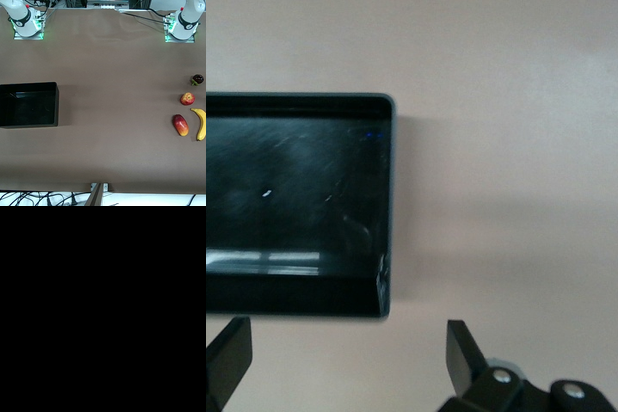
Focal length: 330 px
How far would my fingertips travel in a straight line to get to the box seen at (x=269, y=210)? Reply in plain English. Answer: Measured from the fingertips, the box seen at (x=269, y=210) is 0.307 m away.
